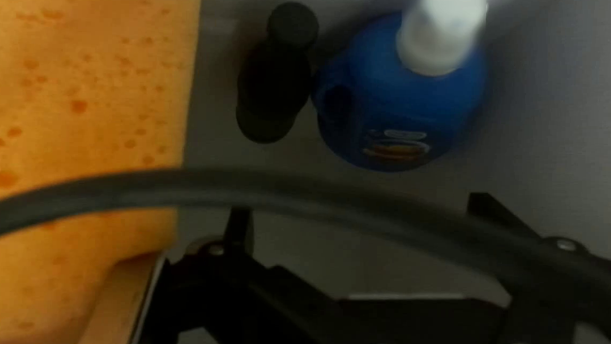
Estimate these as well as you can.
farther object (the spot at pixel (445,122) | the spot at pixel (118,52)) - The spot at pixel (445,122)
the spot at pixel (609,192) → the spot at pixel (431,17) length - 8.5 centimetres
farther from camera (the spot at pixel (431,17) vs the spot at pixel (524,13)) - The spot at pixel (524,13)
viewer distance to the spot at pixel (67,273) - 9.5 centimetres
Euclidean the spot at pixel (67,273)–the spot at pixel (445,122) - 14.3 centimetres
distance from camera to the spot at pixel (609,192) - 13.6 centimetres
